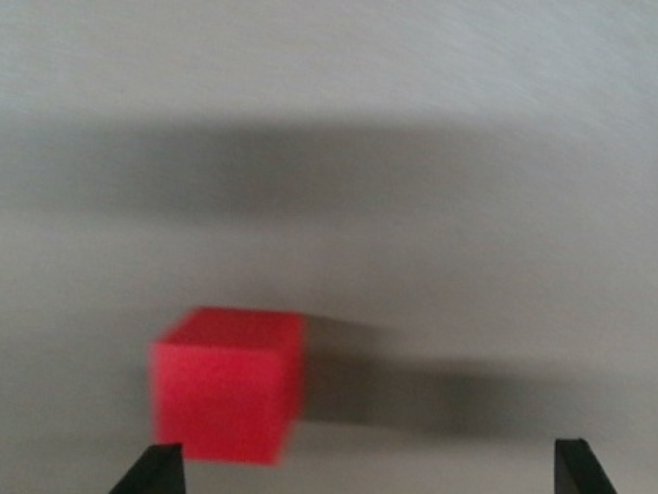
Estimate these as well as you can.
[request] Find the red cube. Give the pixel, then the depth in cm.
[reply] <229, 382>, 17.4 centimetres
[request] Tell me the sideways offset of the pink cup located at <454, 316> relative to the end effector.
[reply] Not in this picture.
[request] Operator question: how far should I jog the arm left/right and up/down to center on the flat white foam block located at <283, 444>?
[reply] Not in this picture.
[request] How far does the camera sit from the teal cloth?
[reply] Not in view.
